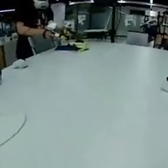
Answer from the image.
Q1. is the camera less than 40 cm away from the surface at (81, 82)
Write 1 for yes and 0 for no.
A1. 0

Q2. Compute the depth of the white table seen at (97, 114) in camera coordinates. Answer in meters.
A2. Around 0.373 m.

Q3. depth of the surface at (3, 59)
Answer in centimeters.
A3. The surface at (3, 59) sits about 401.2 cm away.

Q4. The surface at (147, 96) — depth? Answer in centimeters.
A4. Somewhere near 45.7 cm.

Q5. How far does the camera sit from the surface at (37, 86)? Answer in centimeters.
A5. It's roughly 57.9 cm from the lens.

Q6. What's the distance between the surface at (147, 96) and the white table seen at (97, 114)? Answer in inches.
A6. approx 7.3 in

